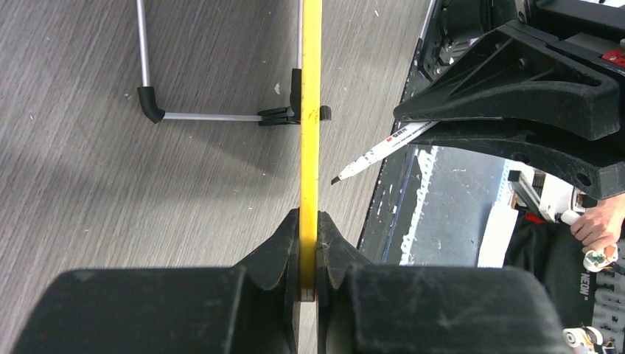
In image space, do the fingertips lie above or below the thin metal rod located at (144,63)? The fingertips appear below the thin metal rod located at (144,63) in the picture.
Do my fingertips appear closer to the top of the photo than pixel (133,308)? Yes.
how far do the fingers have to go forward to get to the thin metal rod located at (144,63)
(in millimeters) 126 millimeters from the fingertips.
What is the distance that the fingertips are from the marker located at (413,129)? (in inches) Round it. My estimate: 4 inches.
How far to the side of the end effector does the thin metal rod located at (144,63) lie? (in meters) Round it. About 0.12 meters to the left, I think.
